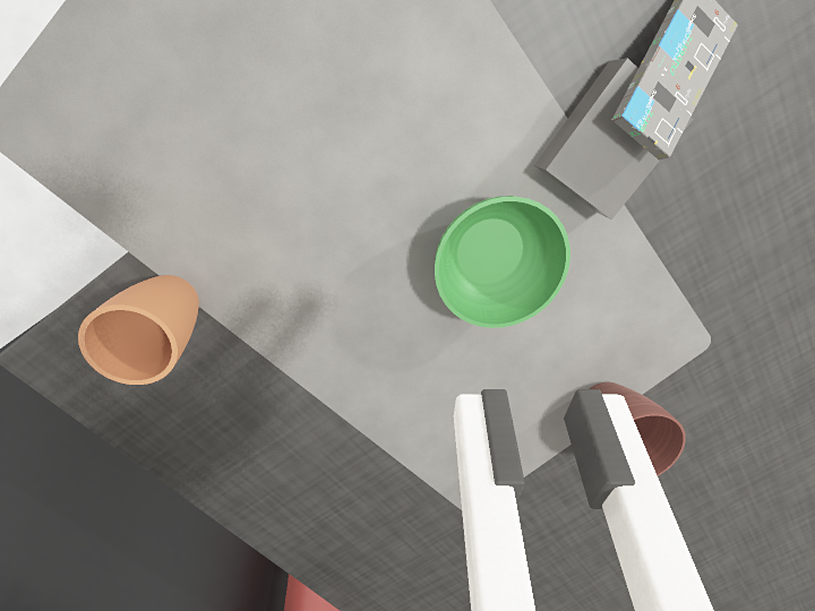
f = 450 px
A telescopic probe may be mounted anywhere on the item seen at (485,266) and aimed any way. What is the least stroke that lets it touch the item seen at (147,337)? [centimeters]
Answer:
Around 16 cm
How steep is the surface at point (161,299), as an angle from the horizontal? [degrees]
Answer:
Around 87 deg
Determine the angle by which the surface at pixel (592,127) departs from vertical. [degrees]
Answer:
Around 90 deg
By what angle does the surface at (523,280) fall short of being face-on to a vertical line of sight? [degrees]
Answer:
Around 47 deg
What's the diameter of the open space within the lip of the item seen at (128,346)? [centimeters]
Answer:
Around 5 cm
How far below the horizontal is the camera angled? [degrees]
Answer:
Around 65 deg
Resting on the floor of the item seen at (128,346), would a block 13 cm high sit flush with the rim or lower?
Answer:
No
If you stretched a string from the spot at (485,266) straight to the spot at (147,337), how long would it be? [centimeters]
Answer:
Around 24 cm
